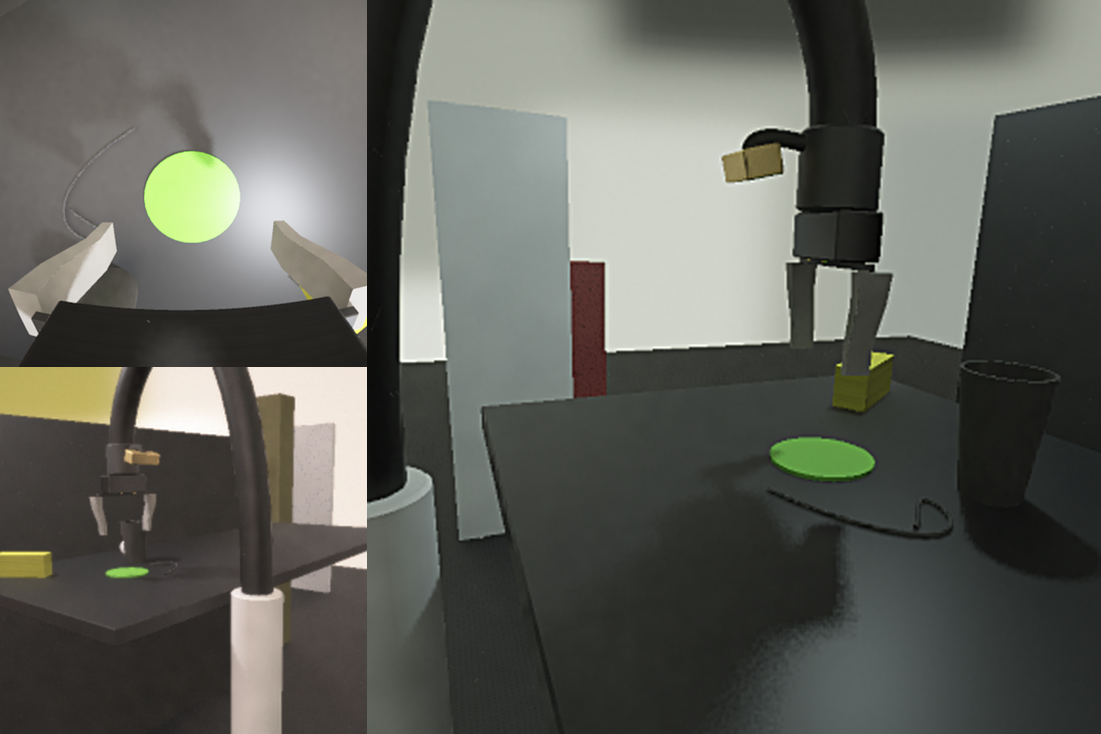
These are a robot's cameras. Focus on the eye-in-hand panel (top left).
I need the distance between the fingertips and the coaster. A rough figure will do.
About 94 mm.
